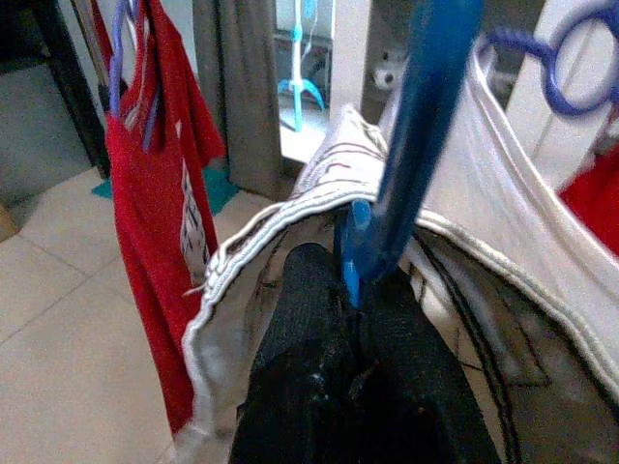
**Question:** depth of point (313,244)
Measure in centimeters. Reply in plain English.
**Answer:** It's about 8.5 cm away.

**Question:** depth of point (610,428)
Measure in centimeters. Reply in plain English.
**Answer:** It's about 7.9 cm away.

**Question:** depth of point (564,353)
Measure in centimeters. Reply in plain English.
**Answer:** It's about 7.9 cm away.

